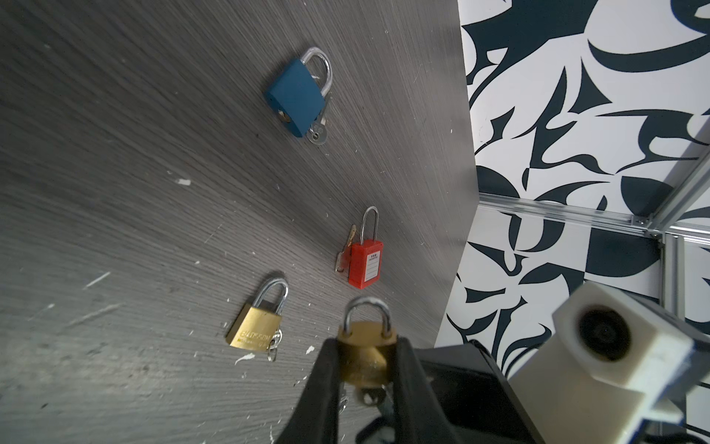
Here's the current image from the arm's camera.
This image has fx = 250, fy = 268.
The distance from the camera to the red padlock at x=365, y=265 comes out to 277 mm.
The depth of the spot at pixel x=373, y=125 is 278 mm.
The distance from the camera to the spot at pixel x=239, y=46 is 153 mm.
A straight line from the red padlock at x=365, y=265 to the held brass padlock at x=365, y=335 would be 189 mm long.
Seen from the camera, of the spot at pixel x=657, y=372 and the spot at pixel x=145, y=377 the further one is the spot at pixel x=145, y=377.
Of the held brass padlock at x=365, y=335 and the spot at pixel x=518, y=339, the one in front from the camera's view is the held brass padlock at x=365, y=335.
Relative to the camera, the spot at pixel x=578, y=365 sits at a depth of 118 mm.
